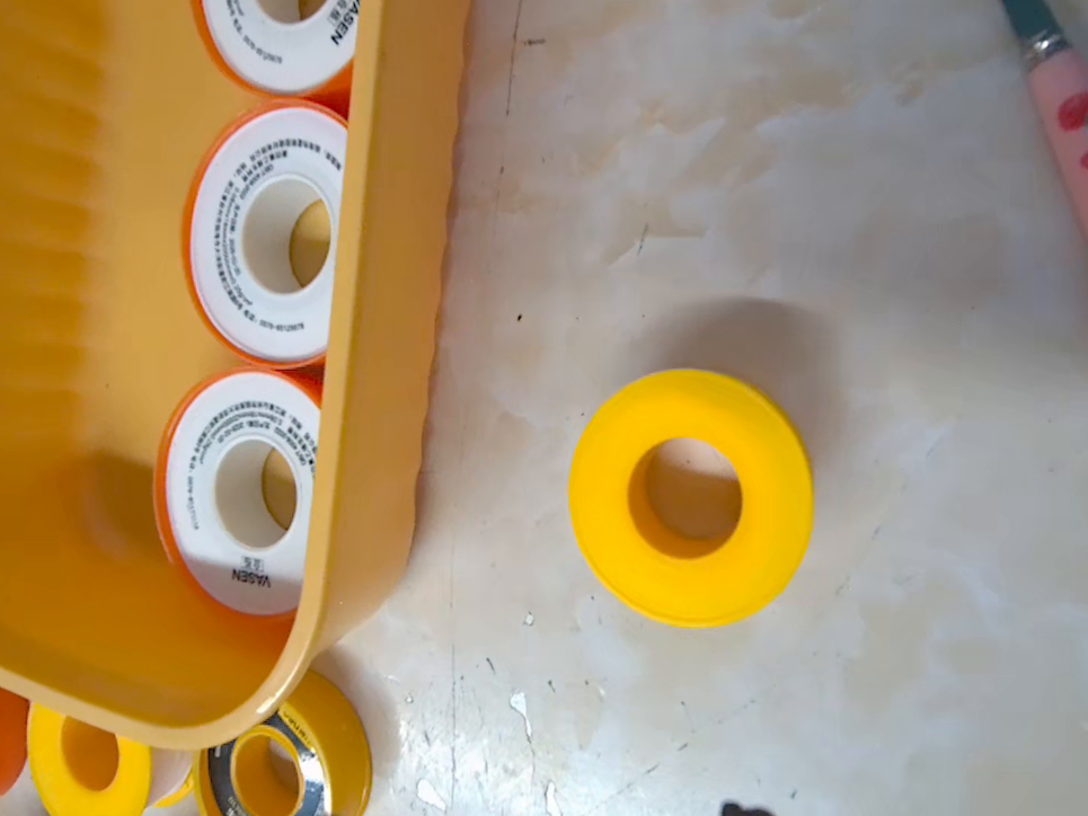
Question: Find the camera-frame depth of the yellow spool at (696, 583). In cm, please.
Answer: 18.2

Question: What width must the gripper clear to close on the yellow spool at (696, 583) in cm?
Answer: 5.7

